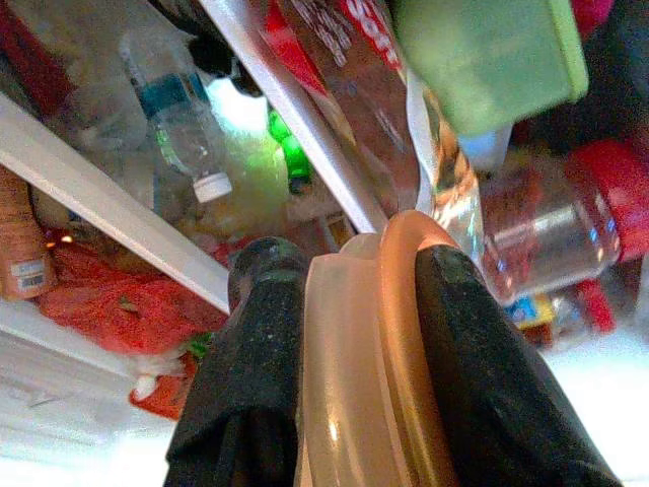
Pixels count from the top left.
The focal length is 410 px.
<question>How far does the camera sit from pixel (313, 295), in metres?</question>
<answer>approx. 0.080 m</answer>
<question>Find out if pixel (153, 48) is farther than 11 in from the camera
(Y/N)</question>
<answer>Y</answer>
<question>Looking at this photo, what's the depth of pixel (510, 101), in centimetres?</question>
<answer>approx. 32.4 cm</answer>
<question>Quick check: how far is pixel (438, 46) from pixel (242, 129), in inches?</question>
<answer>approx. 12.8 in</answer>
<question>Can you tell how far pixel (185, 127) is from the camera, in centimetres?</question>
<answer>approx. 36.6 cm</answer>
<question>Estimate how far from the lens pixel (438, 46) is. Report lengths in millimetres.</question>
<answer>approx. 293 mm</answer>
